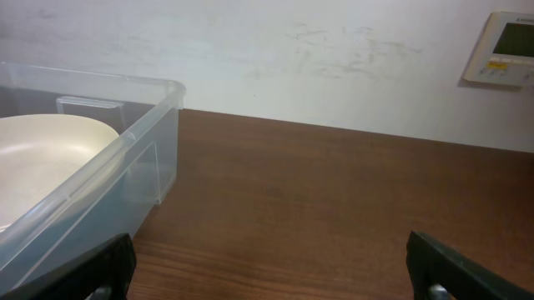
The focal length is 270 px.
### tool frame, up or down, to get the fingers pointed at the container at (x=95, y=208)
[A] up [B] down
[B]

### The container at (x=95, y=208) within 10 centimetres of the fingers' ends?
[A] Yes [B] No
[B]

